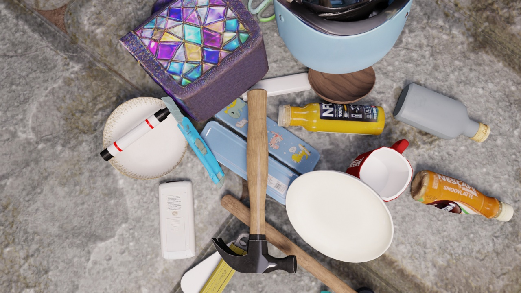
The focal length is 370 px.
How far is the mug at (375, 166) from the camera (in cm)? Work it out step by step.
Opposite edges: (406, 139), (370, 187)
Actual size ~ 10.2 cm
Size in the image = sqrt((406 - 370)**2 + (187 - 139)**2) = 60 px
Depth = focal length * actual size / size in the image = 370 * 10.2 / 60 = 62.9 cm
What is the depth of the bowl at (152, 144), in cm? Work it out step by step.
Opposite edges: (102, 142), (187, 142)
Actual size ~ 15.1 cm
Size in the image = 187 - 102 = 85 px
Depth = focal length * actual size / size in the image = 370 * 15.1 / 85 = 65.7 cm
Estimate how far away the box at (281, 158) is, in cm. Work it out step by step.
Opposite edges: (218, 112), (307, 172)
Actual size ~ 19.5 cm
Size in the image = sqrt((307 - 218)**2 + (172 - 112)**2) = 107 px
Depth = focal length * actual size / size in the image = 370 * 19.5 / 107 = 67.4 cm
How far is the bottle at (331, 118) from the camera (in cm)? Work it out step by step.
Opposite edges: (278, 114), (384, 120)
Actual size ~ 19.3 cm
Size in the image = sqrt((384 - 278)**2 + (120 - 114)**2) = 106 px
Depth = focal length * actual size / size in the image = 370 * 19.3 / 106 = 67.4 cm
